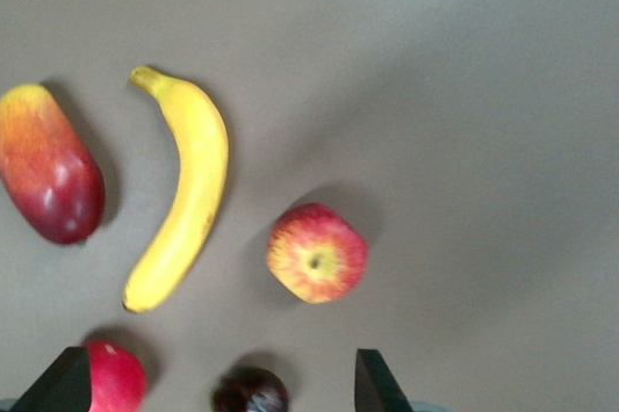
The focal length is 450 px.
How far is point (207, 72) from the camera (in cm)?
35.2
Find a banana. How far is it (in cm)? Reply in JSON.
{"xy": [192, 115], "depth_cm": 32.5}
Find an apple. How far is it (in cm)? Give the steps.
Position in the image: (315, 254)
Endpoints: (279, 219), (352, 288)
Size in the image = √((352 − 279)² + (288 − 219)²) = 100 px
True size ≈ 7.0 cm
Depth = focal length × true size ÷ size in the image = 450 × 7.0 ÷ 100 = 31.5 cm
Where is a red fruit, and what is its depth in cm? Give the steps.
Position in the image: (52, 179)
Endpoints: (0, 99), (89, 235)
Size in the image = √((89 − 0)² + (235 − 99)²) = 163 px
True size ≈ 11.4 cm
Depth = focal length × true size ÷ size in the image = 450 × 11.4 ÷ 163 = 31.5 cm
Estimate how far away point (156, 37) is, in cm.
34.9
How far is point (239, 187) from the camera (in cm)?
36.7
